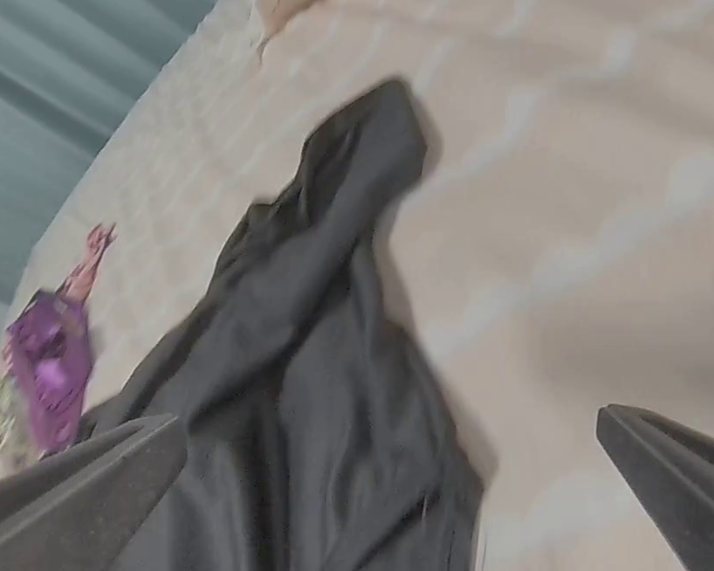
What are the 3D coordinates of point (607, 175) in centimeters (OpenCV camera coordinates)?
(9.1, -3.7, 14.6)

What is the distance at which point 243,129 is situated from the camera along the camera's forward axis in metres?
0.410

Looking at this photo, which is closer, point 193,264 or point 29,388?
point 193,264

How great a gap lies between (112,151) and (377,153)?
44.50 inches

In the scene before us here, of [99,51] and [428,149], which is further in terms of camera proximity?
[99,51]

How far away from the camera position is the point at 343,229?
215 millimetres

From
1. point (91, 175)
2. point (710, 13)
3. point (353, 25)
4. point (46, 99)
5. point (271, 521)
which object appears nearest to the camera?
point (710, 13)

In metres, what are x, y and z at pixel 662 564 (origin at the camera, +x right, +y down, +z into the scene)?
(0.077, 0.076, 0.096)

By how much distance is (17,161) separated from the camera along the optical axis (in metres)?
1.674

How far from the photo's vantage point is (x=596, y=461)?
120 millimetres

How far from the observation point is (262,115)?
1.280 feet

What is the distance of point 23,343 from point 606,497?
734 mm

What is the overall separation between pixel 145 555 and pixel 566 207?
0.315 meters

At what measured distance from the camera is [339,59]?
1.067 ft

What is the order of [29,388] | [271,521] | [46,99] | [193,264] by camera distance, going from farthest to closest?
[46,99]
[29,388]
[193,264]
[271,521]

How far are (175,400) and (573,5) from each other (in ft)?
1.107

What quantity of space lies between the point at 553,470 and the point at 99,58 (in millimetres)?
1804

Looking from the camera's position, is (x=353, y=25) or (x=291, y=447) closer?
(x=291, y=447)

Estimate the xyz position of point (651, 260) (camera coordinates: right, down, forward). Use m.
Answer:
(0.092, -0.005, 0.127)

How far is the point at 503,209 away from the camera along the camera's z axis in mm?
176

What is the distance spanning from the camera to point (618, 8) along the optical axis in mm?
160

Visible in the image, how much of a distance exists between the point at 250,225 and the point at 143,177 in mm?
482

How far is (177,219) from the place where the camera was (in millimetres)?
447
